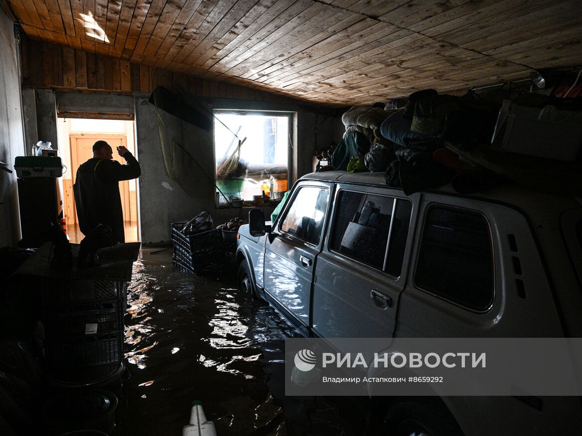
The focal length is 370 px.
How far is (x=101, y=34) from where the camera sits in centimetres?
605

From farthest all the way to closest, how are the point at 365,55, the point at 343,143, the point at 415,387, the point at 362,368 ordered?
the point at 365,55, the point at 343,143, the point at 362,368, the point at 415,387

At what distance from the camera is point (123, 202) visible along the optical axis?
10.9 metres

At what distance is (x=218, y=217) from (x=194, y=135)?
6.64ft

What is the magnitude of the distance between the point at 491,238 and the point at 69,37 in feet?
25.0

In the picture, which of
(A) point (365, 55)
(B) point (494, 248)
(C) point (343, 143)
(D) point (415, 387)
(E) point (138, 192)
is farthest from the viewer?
(E) point (138, 192)

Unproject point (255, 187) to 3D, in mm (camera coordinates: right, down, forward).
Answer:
(-912, -799, 9491)

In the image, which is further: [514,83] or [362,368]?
[514,83]

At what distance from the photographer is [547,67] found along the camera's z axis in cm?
480

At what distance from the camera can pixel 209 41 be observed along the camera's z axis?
19.0 feet

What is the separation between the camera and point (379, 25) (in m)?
4.27

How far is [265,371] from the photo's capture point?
331cm

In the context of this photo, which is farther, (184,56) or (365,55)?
(184,56)

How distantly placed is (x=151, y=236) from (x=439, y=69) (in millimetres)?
6625

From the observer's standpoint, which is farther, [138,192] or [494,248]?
[138,192]

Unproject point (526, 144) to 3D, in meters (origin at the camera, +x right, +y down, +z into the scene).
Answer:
(1.07, -0.34, 1.69)

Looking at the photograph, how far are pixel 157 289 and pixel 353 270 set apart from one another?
3.88 m

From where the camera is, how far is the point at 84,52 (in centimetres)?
733

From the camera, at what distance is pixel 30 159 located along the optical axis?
458 centimetres

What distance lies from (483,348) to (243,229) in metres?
3.60

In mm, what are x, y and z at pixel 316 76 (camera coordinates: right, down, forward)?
(467, -2617, 6760)

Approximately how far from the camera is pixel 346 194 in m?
2.83

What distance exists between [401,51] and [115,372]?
4.95 meters
